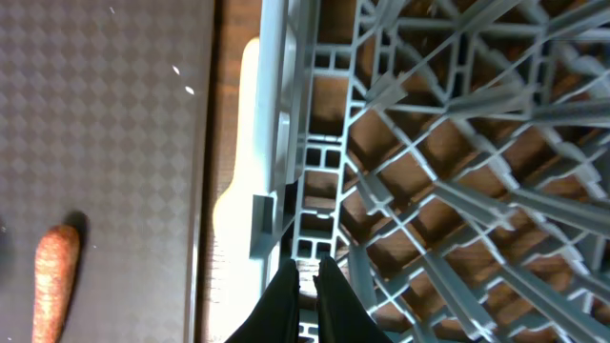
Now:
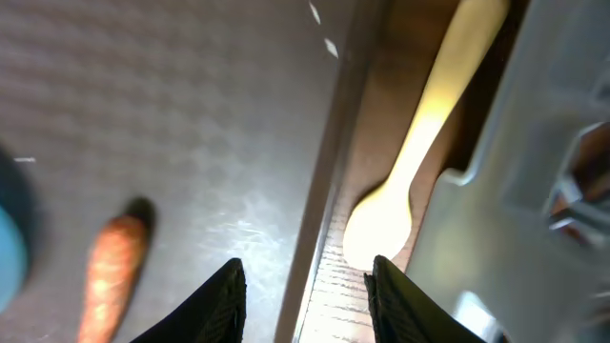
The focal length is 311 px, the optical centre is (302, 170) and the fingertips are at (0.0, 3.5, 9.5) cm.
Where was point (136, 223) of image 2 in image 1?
[70, 229]
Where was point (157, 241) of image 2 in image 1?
[89, 242]
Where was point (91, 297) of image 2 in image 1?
[37, 290]
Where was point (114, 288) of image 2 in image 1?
[54, 280]
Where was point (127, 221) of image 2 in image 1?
[62, 228]
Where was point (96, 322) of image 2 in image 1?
[42, 312]
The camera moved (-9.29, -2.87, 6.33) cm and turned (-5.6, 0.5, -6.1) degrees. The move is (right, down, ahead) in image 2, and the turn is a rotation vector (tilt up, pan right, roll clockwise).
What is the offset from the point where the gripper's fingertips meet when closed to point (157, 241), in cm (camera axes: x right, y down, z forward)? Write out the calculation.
Same point in image 1: (89, 242)
Lens distortion: small
Corrected for the turn = (89, 242) rotated by (5.6, -0.5, 6.1) degrees = (83, 188)
Parallax in x = 83 - 157 = -74 px
Pixels from centre = 83 - 302 = -219 px
Depth = (focal length × move right - pixels from centre × move ahead) / parallax = (311 × (-9.29) - (-219) × 6.33) / (-74) = (-2889.19 - (-1386.27)) / (-74) = -1502.92 / (-74) = 20.3 cm
Right of the camera = (x - centre x) × depth / focal length = (157 - 302) × 20.3 / 311 = -9.5 cm
Down from the camera = (y - centre y) × depth / focal length = (241 - 170) × 20.3 / 311 = 4.6 cm
From the fingertips = (right, down, depth) - fingertips = (-9.5, 4.6, 20.3) - (0.0, 3.5, 9.5) = (-9.5, 1.1, 10.8) cm
Would closing now pinch that exact spot? no
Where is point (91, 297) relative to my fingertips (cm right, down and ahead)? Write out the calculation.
Same point in image 1: (37, 290)
Lens distortion: small
Corrected for the turn = (37, 290) rotated by (5.6, -0.5, 6.1) degrees = (30, 229)
Parallax in y = 229 - 297 = -68 px
Pixels from centre = 229 - 170 = 59 px
Depth = (focal length × move down - pixels from centre × move ahead) / parallax = (311 × (-2.87) - 59 × 6.33) / (-68) = (-892.57 - 373.47) / (-68) = -1266.04 / (-68) = 18.6 cm
Right of the camera ≈ -12.7 cm
Down from the camera ≈ 7.8 cm
From the fingertips = (right, down, depth) - fingertips = (-12.7, 7.8, 18.6) - (0.0, 3.5, 9.5) = (-12.7, 4.3, 9.1) cm
Would closing now pinch that exact spot? no
